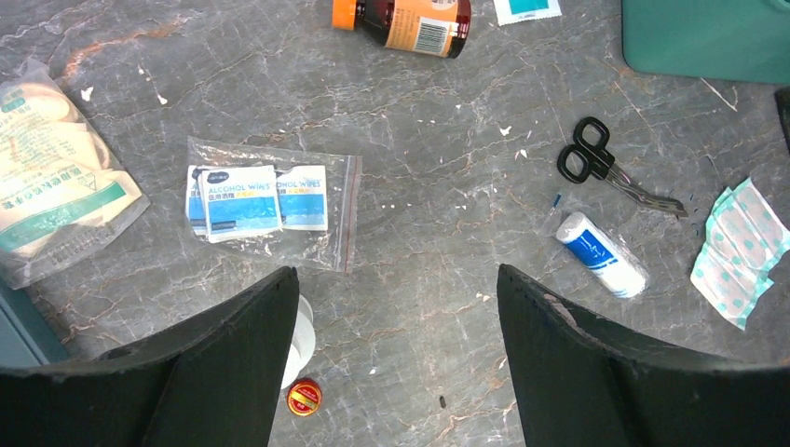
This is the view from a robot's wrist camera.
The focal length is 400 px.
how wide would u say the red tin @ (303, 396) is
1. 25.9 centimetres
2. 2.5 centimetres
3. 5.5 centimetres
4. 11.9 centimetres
2
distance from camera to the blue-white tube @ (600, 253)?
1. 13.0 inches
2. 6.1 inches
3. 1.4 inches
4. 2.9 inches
1
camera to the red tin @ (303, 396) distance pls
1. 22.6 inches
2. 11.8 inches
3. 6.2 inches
2
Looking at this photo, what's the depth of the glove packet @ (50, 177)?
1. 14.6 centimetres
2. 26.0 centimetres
2
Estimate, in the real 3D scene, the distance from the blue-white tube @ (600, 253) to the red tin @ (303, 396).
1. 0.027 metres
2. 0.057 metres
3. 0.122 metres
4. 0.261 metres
4
